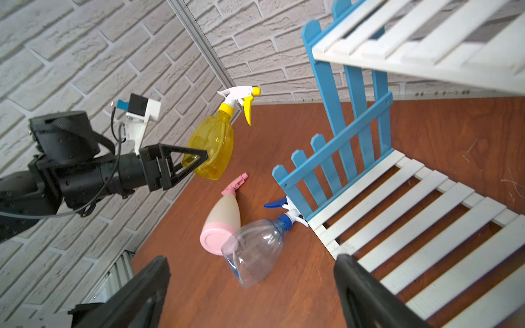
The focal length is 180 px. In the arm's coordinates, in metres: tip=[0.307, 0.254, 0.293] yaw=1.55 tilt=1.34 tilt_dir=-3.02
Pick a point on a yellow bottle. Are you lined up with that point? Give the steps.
Yellow bottle: at (212, 137)
Where the gripper would land if lowered vertically: below the image
Offset right in the image ~ -0.133 m
Offset up in the image ~ 0.269 m
Image right, in the arm's axes = (cos(yaw), sin(yaw)) = (cos(1.55), sin(1.55)) = (0.021, 1.000)
Image up, in the arm's axes = (-sin(yaw), cos(yaw)) = (-1.000, 0.021)
Move = offset right * image right + offset up * image up = -0.133 * (0.021, 1.000) + 0.269 * (-1.000, 0.021) = (-0.272, -0.127) m
Target = tip + move = (0.307, 0.254) + (-0.272, -0.127) = (0.035, 0.127) m
Length of the move = sqrt((-0.272)**2 + (-0.127)**2) = 0.300 m
Lined up (within 0.02 m)? 0.300 >= 0.02, so no
